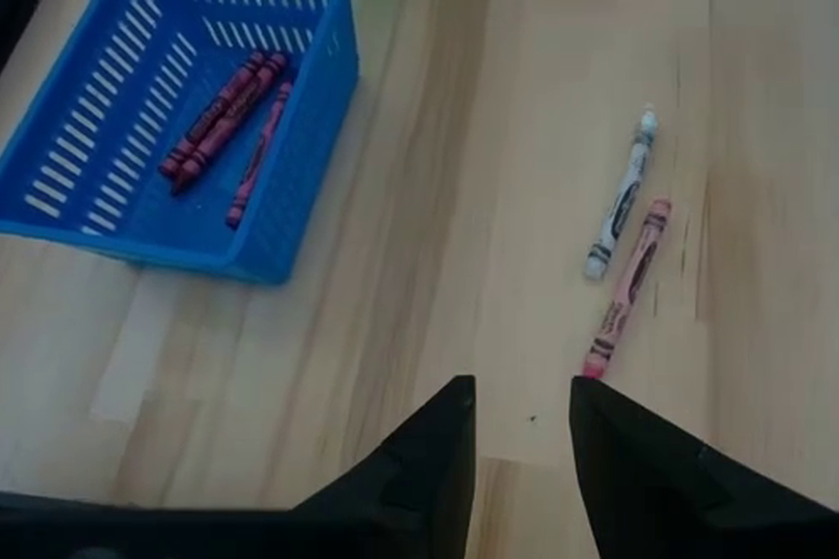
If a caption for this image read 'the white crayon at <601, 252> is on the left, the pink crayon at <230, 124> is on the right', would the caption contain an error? yes
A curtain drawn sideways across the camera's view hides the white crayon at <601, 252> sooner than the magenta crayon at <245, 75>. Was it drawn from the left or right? right
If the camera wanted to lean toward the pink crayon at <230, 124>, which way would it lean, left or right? left
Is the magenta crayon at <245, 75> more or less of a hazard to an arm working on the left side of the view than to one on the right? more
